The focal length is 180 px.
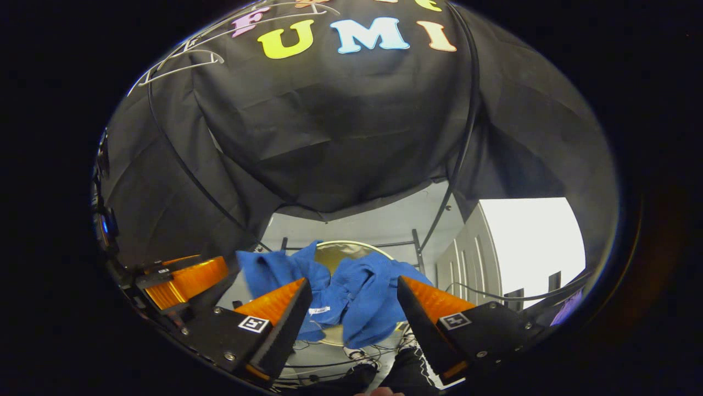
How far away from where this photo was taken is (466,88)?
603mm

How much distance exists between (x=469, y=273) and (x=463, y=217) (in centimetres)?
72.2

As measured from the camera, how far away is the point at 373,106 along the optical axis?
0.72 m

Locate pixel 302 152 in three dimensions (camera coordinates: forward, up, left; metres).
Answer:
(0.909, 0.312, 0.281)

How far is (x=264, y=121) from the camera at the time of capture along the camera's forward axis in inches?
28.46

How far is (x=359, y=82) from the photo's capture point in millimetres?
614

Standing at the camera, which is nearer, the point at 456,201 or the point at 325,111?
the point at 325,111

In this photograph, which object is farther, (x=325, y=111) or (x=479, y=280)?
(x=325, y=111)

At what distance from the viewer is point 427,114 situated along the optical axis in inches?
30.29

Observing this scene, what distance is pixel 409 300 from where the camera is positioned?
0.11 meters

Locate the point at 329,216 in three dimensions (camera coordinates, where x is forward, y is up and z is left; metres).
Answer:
(1.350, -0.123, 0.185)

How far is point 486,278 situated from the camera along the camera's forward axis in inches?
12.59

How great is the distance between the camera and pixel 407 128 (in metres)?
0.84

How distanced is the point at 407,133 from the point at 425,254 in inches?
31.43

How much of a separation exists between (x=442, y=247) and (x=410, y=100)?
95.2 centimetres

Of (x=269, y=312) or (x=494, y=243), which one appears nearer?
(x=269, y=312)

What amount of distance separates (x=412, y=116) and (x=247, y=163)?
994 millimetres
